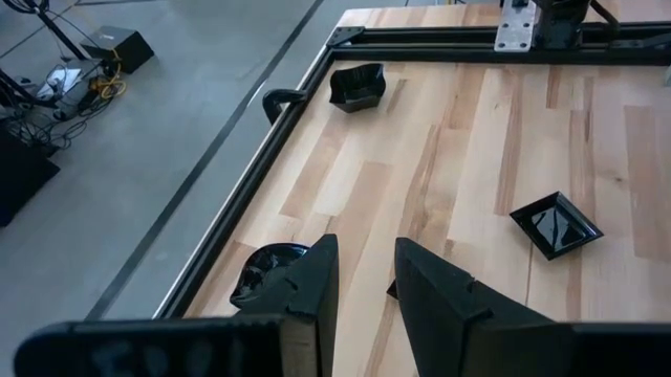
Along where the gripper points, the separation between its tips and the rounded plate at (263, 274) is 24.0 centimeters.
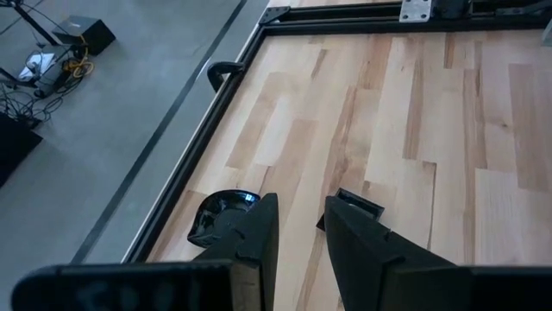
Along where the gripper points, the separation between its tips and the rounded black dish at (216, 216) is 24.2 centimeters.
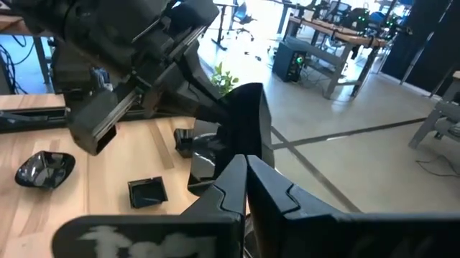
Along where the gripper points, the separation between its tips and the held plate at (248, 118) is 9.9 centimeters.
